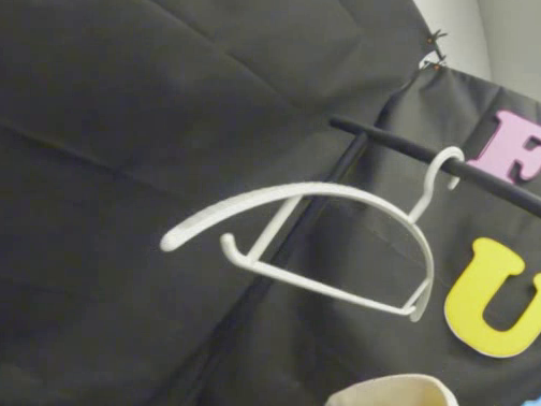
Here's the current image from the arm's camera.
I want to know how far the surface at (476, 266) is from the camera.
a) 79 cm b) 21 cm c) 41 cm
a) 79 cm
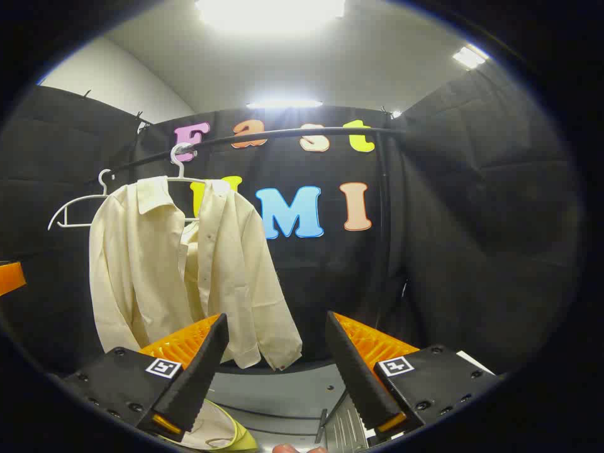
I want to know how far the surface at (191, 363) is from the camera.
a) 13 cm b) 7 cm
b) 7 cm
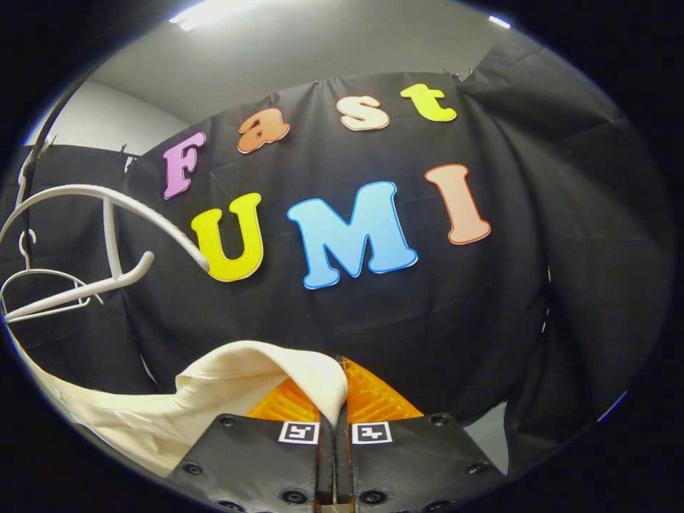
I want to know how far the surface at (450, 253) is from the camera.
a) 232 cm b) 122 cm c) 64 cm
c) 64 cm
